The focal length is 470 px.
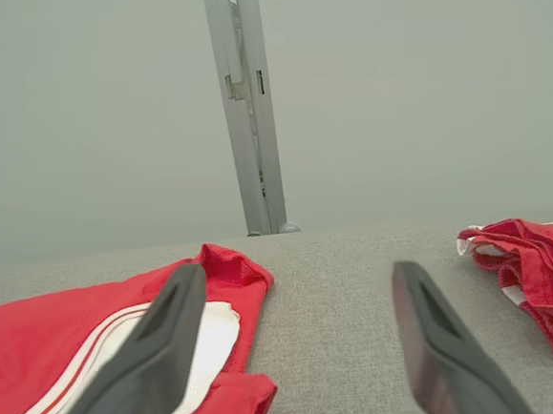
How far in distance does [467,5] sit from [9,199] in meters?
0.676

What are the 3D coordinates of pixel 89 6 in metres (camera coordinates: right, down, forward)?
(-0.230, -0.246, 0.590)

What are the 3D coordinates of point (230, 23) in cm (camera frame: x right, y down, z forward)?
(-5.5, -22.1, 58.1)

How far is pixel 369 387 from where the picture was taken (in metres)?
0.273

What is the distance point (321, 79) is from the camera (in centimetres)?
59.5

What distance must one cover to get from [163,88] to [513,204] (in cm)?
48.7

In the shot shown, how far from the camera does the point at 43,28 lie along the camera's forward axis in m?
0.604

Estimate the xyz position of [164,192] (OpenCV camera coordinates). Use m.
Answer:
(-0.159, -0.020, 0.670)

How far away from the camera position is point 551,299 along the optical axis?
27.9 centimetres

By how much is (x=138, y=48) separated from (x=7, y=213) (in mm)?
333

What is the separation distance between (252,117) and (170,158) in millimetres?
129

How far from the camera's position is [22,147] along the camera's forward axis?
66.9cm

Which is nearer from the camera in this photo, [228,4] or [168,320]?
[168,320]

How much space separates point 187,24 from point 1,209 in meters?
0.402

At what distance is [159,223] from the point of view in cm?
68.9

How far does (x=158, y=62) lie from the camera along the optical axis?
1.987 ft

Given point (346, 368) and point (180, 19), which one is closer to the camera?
point (346, 368)

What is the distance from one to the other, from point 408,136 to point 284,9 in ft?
0.719

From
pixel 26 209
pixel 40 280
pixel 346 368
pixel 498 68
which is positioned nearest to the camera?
pixel 346 368

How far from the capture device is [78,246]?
2.364 ft

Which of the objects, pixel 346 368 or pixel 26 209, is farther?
pixel 26 209

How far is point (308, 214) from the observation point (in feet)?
2.168

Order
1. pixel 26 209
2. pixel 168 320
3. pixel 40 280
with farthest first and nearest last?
pixel 26 209 > pixel 40 280 > pixel 168 320
